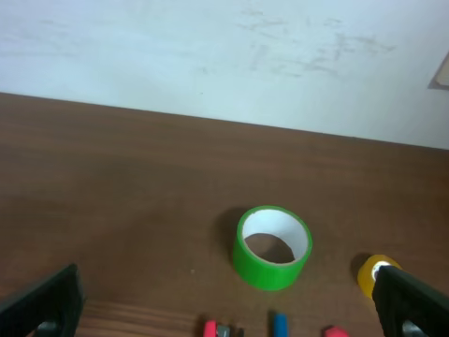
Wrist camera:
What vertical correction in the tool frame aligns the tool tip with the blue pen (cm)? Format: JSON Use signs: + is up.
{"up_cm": -20.6}
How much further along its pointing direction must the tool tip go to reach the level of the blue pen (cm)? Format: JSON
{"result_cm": 15.3}
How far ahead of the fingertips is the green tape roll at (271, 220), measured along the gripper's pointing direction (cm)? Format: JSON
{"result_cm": 26.1}
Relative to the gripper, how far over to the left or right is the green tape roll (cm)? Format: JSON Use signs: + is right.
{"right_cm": 5.2}
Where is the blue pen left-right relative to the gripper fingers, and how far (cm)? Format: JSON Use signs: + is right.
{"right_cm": 5.2}
